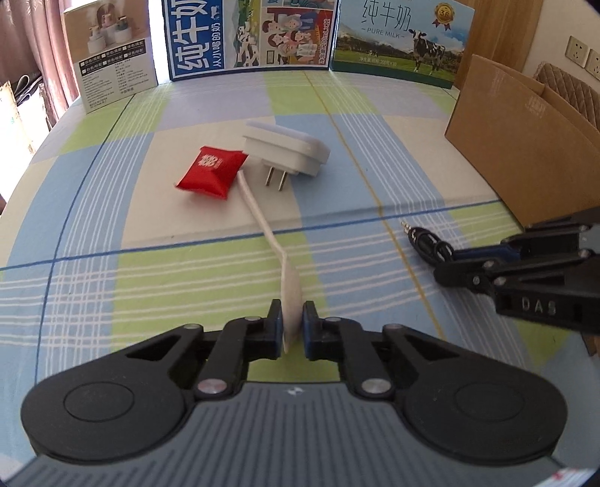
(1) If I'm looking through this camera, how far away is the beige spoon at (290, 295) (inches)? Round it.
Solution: The beige spoon at (290, 295) sits about 6 in away.
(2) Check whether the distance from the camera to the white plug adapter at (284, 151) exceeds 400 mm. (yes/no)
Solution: No
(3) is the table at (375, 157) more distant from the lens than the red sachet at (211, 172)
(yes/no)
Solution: Yes
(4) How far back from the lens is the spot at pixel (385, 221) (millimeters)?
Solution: 225 mm.
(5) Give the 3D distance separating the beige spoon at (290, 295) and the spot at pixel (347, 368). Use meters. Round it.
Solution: I'd say 0.08 m.
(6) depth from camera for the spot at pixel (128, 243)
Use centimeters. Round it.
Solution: Depth: 19 cm.
